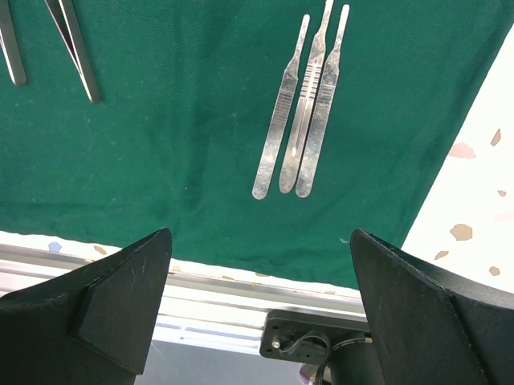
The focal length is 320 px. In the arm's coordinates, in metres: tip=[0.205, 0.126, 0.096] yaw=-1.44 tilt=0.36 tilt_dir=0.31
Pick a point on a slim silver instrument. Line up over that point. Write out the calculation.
Slim silver instrument: at (331, 72)
Spot straight below the gripper: (269, 162)
Error right in the picture ≈ 0.036 m
Error up in the picture ≈ 0.061 m
Picture right, in the arm's axes = (cos(yaw), sin(yaw)) = (cos(-1.44), sin(-1.44)) = (0.130, -0.991)
Picture up, in the arm's axes = (-sin(yaw), cos(yaw)) = (0.991, 0.130)
Move = error right × picture right + error up × picture up = 0.036 × (0.130, -0.991) + 0.061 × (0.991, 0.130) = (0.065, -0.028) m
Goal = tip + move = (0.205, 0.126) + (0.065, -0.028) = (0.270, 0.098) m
Distance to move = √(0.065² + (-0.028)²) = 0.071 m
Lined up before the move (within 0.02 m)? 0.071 ≥ 0.02, so no
